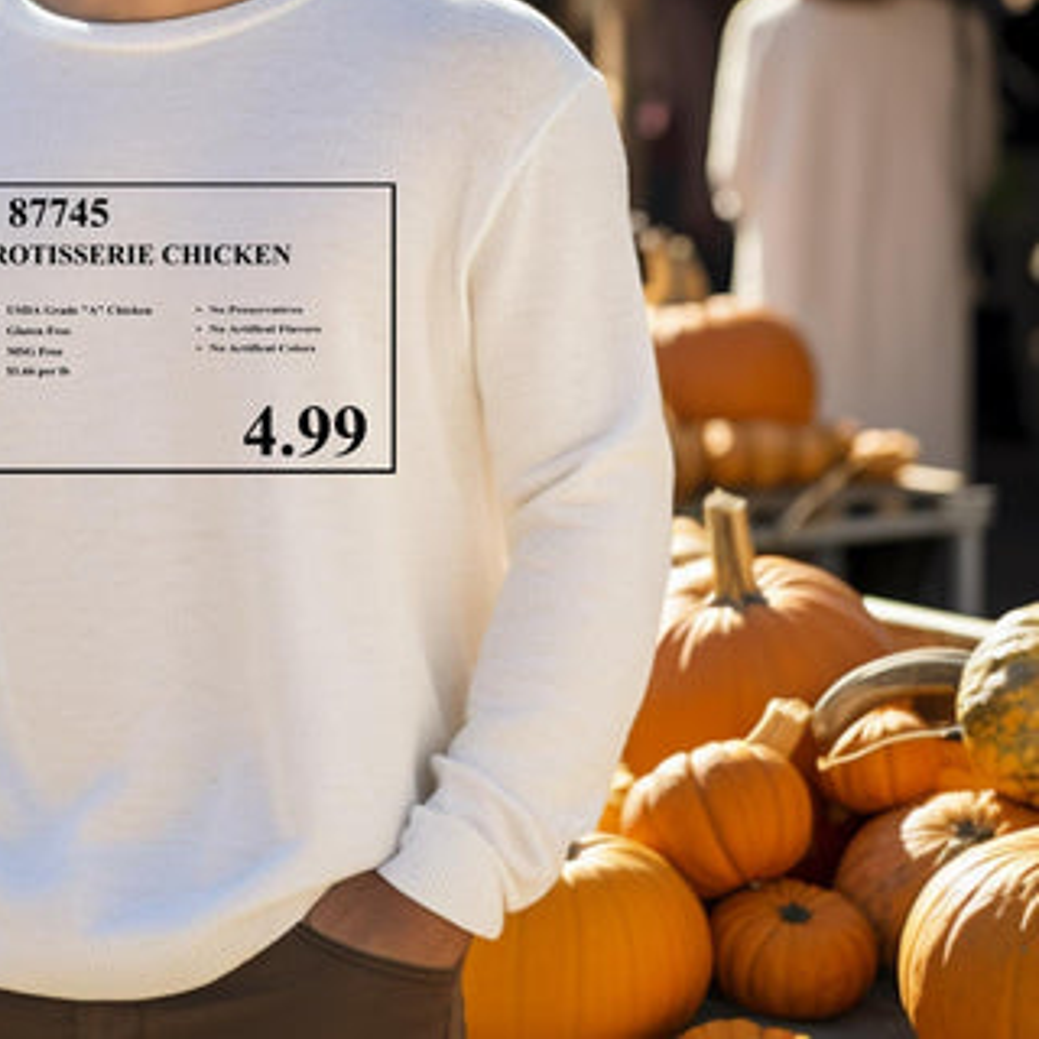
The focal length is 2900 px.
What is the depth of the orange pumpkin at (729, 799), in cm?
339.8
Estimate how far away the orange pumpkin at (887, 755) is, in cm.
345.7
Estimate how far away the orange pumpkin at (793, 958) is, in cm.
324.8
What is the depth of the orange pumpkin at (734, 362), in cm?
587.5
